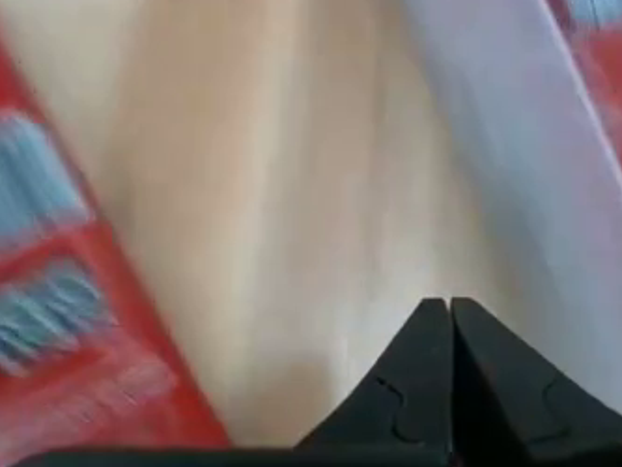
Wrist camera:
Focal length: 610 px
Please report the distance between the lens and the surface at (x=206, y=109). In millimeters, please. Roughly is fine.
175 mm
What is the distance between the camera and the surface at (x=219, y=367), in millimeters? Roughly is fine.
156 mm
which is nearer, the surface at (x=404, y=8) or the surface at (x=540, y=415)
the surface at (x=540, y=415)
